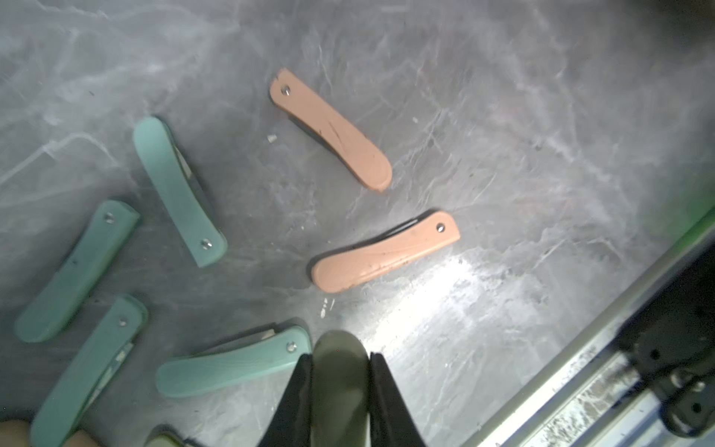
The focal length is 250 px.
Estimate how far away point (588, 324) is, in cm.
16.8
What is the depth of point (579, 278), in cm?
17.0
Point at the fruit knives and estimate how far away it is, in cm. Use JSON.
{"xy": [333, 127], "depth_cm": 16.3}
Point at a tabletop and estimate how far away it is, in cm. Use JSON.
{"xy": [503, 116], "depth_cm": 17.5}
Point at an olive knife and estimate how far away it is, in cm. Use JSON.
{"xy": [340, 390], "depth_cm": 8.2}
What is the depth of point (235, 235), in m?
0.17
